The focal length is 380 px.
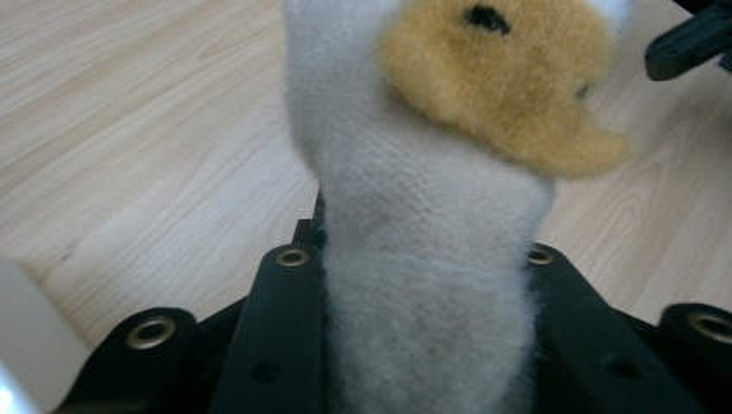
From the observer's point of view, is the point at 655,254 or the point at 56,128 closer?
the point at 56,128

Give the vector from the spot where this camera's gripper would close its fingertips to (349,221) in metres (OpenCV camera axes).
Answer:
(-0.008, 0.007, -0.038)

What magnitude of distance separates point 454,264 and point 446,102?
0.089 feet

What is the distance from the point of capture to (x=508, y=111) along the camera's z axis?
6.1 cm

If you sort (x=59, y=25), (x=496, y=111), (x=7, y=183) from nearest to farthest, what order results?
1. (x=496, y=111)
2. (x=7, y=183)
3. (x=59, y=25)

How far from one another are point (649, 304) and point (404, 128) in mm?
273

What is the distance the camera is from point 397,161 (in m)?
0.063

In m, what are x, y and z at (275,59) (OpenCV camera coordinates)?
(-0.067, -0.110, 0.277)

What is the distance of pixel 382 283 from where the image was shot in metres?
0.065

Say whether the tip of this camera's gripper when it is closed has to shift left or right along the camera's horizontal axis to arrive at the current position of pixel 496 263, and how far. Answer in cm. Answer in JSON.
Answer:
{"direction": "right", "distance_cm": 1.8}

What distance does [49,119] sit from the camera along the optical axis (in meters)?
0.237

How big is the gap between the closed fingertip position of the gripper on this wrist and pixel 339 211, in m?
0.038

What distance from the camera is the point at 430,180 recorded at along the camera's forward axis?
6.3cm

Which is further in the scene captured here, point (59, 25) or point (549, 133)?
point (59, 25)

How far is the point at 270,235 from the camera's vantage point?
0.231m

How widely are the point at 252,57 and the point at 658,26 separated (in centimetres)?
37.6

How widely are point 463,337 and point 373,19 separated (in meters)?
0.057

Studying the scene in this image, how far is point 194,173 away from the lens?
0.780 feet

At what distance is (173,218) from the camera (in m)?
0.226

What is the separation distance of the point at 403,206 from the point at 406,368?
0.027 meters

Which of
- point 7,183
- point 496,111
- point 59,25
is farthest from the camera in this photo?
point 59,25

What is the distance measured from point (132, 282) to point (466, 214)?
0.213 m

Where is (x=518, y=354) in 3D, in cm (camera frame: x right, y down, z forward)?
(2.5, 2.4, 6.1)

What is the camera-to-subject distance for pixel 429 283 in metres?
0.063

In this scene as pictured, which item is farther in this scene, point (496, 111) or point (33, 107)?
point (33, 107)

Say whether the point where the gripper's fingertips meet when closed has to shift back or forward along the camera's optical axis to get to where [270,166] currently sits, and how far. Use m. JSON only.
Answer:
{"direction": "forward", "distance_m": 0.139}

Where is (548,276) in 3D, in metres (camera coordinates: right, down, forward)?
(0.036, 0.014, 0.074)
